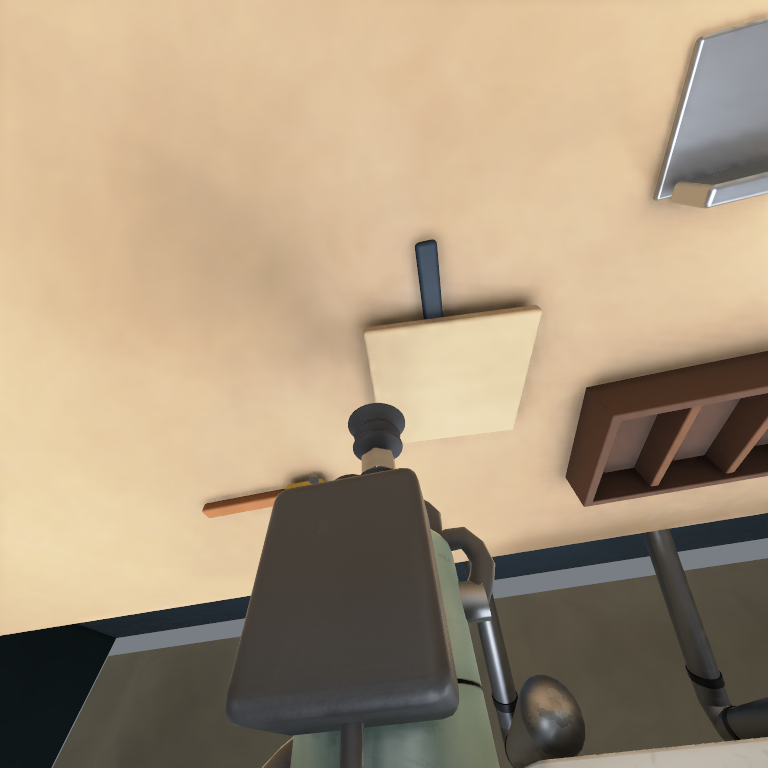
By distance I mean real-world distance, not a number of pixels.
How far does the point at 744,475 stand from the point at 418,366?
0.263 m

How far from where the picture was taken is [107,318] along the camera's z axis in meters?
0.154

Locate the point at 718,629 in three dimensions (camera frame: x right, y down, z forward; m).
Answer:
(2.448, 1.797, 2.259)

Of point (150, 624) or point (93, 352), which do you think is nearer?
point (93, 352)

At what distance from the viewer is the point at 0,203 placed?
0.404 feet

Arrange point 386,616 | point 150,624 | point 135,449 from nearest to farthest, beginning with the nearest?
point 386,616
point 135,449
point 150,624

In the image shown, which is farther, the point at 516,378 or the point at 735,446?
the point at 735,446

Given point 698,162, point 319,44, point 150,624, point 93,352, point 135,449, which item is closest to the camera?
point 319,44

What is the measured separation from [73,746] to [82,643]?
0.917m

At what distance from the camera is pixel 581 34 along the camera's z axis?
0.343 ft

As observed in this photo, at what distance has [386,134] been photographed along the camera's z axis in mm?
117

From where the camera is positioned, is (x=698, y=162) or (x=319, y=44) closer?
(x=319, y=44)

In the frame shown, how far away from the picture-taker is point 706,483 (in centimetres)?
22.8

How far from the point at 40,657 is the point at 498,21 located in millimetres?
3883

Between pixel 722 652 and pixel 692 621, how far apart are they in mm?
2680

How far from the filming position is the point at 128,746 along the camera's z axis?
2.468 meters

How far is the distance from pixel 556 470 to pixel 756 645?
3.577 metres

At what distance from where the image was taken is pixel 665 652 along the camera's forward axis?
2.228 metres

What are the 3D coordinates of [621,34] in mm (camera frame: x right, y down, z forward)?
(81, -119, 105)

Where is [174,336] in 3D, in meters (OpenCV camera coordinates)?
(-0.110, -0.025, 0.162)

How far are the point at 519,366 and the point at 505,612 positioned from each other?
3.250 m

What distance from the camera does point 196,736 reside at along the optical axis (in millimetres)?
2426

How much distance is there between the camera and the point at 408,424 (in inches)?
7.80
